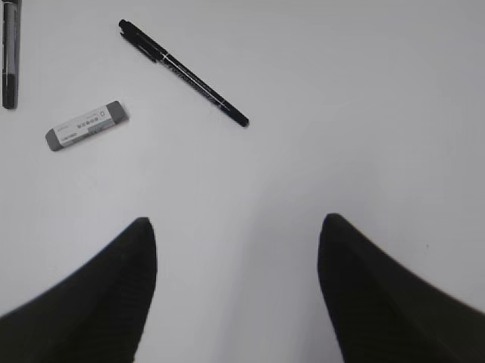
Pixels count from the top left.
1. How far is the eraser at (70,132) from me, looking through this camera in centimetres? A rough figure will do.
about 29 centimetres
2. Please report the left/right offset of the eraser at (70,132) from the gripper. (in centimetres) A rough figure will do.
left 13 centimetres
3. left shift needed to align gripper with the black pen at (145,44)? Return a boolean.
true
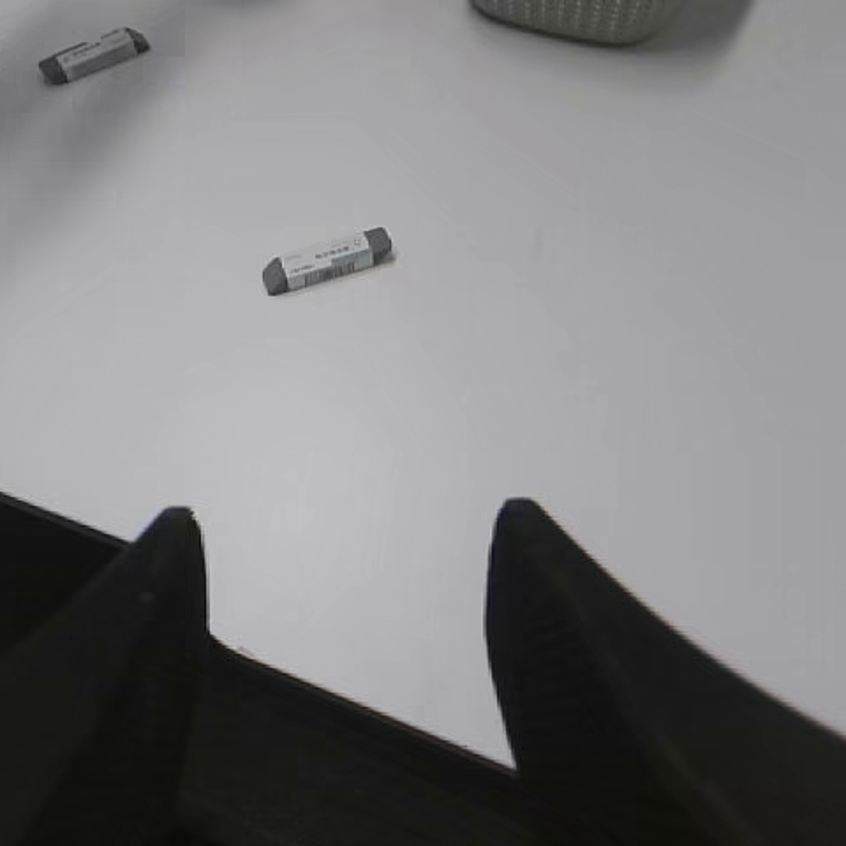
4. How far is the grey eraser at (274,274) from me, looking through this camera in centimetres? A rough figure will do.
about 42 centimetres
5. Please report the left/right offset of the grey eraser at (274,274) from the gripper. (in centimetres) A rough figure will do.
left 3 centimetres
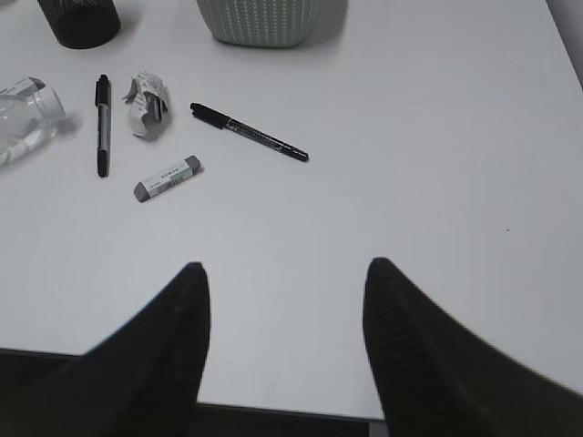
6. How far is the black pen at (219,120) from me, looking through this camera in centimetres? A rough figure will do.
about 45 centimetres
7. Please report the left/right offset of the paper at (147,86) from the gripper. (in centimetres) A rough figure will do.
left 13 centimetres
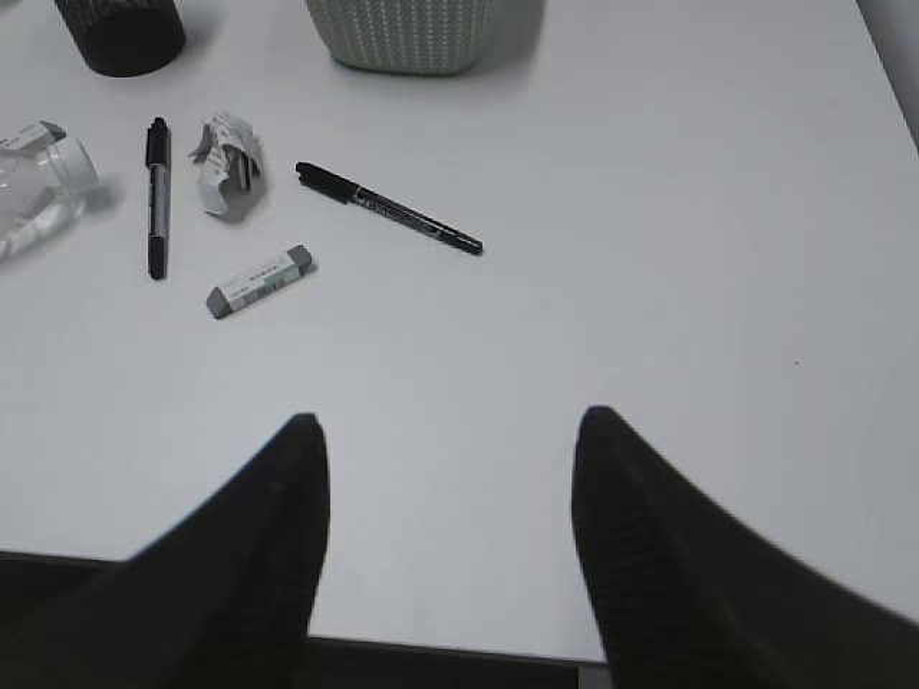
8. How far is the paper at (227,151) from me, looking through this camera in centimetres? A rough figure will do.
about 43 centimetres
9. Please report the left/right offset of the black pen at (342,190) from the gripper. (in centimetres) A rough figure will do.
left 7 centimetres
